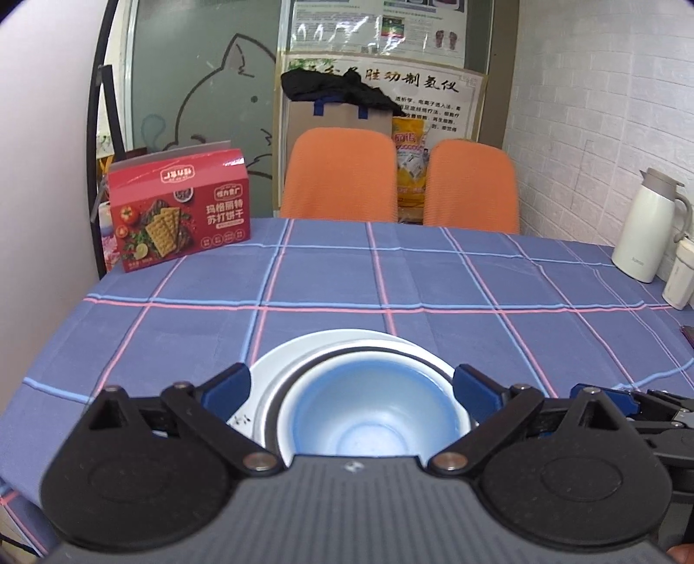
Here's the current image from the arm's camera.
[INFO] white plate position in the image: (278, 369)
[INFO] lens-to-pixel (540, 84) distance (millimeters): 969
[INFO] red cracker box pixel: (180, 213)
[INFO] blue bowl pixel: (373, 412)
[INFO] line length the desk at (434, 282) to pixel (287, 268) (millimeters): 209
